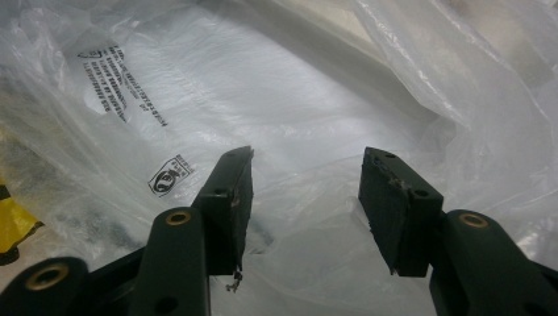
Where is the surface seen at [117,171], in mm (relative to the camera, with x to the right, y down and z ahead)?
(-84, 7, 149)

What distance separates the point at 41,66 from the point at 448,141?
24.9 cm

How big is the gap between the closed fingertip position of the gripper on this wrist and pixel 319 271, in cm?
5.0

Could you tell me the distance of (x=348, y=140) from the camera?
0.580ft

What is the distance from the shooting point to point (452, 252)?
62 millimetres

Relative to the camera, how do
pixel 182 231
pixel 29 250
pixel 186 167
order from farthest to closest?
pixel 186 167 > pixel 29 250 > pixel 182 231

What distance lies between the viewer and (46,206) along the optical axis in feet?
0.418

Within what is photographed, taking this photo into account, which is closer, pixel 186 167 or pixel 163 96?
pixel 186 167

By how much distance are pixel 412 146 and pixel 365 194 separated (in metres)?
0.086

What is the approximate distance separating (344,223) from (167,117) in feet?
0.415

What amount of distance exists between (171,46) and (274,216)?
0.178 meters

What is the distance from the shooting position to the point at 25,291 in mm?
50

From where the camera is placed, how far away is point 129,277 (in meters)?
0.065

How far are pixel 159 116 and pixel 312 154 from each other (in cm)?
10.0

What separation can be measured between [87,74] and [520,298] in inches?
9.56

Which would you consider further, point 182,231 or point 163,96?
point 163,96

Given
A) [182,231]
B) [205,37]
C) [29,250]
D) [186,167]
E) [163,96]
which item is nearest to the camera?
[182,231]

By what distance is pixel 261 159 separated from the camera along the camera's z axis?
0.544 ft

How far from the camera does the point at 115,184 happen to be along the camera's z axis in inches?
5.65

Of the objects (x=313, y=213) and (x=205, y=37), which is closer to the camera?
(x=313, y=213)

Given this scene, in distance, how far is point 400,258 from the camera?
0.076 m

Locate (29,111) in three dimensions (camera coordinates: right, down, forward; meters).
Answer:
(-0.131, -0.024, 0.149)

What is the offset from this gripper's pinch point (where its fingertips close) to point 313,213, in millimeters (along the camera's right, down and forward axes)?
(9, 21, 30)

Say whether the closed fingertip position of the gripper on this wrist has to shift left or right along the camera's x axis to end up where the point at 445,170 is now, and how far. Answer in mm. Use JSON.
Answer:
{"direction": "right", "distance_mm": 82}

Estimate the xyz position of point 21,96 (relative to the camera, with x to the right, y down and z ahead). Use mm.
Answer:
(-138, -33, 153)

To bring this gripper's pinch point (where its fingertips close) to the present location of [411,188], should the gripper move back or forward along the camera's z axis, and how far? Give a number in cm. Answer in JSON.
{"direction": "back", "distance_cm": 3.8}

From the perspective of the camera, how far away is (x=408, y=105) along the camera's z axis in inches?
7.42
